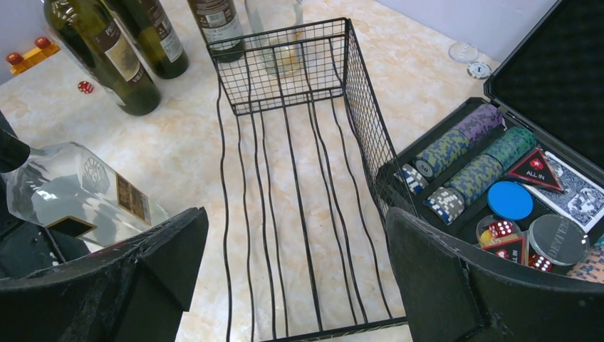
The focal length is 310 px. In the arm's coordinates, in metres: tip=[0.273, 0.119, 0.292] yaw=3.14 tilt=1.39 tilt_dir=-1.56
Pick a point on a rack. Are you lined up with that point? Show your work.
Rack: at (311, 291)
Spot straight below the gripper: (311, 298)
Gap right in the image ≈ 0.000 m
Gap up in the image ≈ 0.008 m
Image right, in the arm's axes = (cos(yaw), sin(yaw)) = (cos(3.14), sin(3.14)) = (-1.000, 0.002)
Image up, in the arm's axes = (-sin(yaw), cos(yaw)) = (-0.002, -1.000)
Move = gap right × image right + gap up × image up = 0.000 × (-1.000, 0.002) + 0.008 × (-0.002, -1.000) = (0.000, -0.008) m
Target = tip + move = (0.273, 0.119) + (0.000, -0.008) = (0.273, 0.111) m
Distance to move = √(0.000² + (-0.008)²) = 0.008 m
Lined up (within 0.02 m)? 0.008 < 0.02, so yes
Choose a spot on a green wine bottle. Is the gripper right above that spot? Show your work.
Green wine bottle: at (82, 24)
Spot straight below the gripper: (311, 298)
Gap right in the image ≈ -0.295 m
Gap up in the image ≈ 0.318 m
Image right, in the arm's axes = (cos(yaw), sin(yaw)) = (cos(3.14), sin(3.14)) = (-1.000, 0.002)
Image up, in the arm's axes = (-sin(yaw), cos(yaw)) = (-0.002, -1.000)
Move = gap right × image right + gap up × image up = -0.295 × (-1.000, 0.002) + 0.318 × (-0.002, -1.000) = (0.294, -0.319) m
Target = tip + move = (0.273, 0.119) + (0.294, -0.319) = (0.567, -0.200) m
Distance to move = √(0.294² + (-0.319)²) = 0.434 m
Lined up (within 0.02 m)? 0.434 ≥ 0.02, so no
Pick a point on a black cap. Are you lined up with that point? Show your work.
Black cap: at (16, 149)
Spot straight below the gripper: (311, 298)
Gap right in the image ≈ -0.229 m
Gap up in the image ≈ 0.082 m
Image right, in the arm's axes = (cos(yaw), sin(yaw)) = (cos(3.14), sin(3.14)) = (-1.000, 0.002)
Image up, in the arm's axes = (-sin(yaw), cos(yaw)) = (-0.002, -1.000)
Move = gap right × image right + gap up × image up = -0.229 × (-1.000, 0.002) + 0.082 × (-0.002, -1.000) = (0.229, -0.082) m
Target = tip + move = (0.273, 0.119) + (0.229, -0.082) = (0.502, 0.037) m
Distance to move = √(0.229² + (-0.082)²) = 0.243 m
Lined up (within 0.02 m)? 0.243 ≥ 0.02, so no
